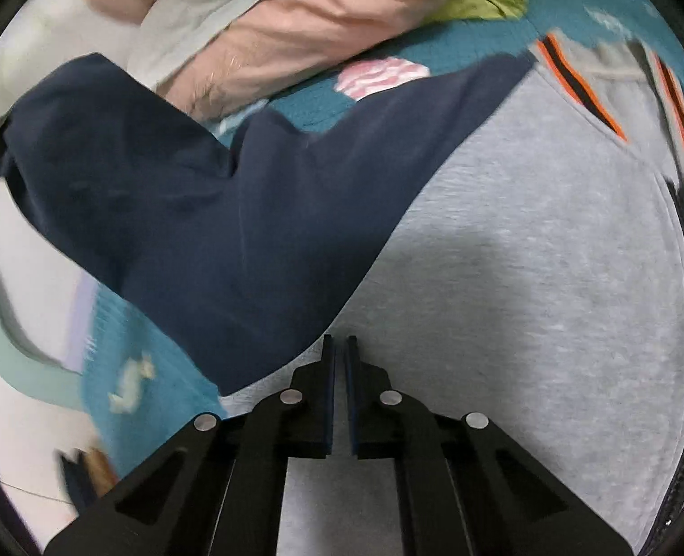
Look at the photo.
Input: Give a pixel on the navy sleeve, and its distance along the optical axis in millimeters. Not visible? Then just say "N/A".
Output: 203,216, 170 millimeters
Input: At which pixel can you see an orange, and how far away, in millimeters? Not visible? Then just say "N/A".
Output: N/A
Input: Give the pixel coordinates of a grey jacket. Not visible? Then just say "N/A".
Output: 539,274
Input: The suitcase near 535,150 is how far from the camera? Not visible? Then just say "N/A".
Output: N/A
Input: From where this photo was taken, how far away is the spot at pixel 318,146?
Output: 168 millimeters
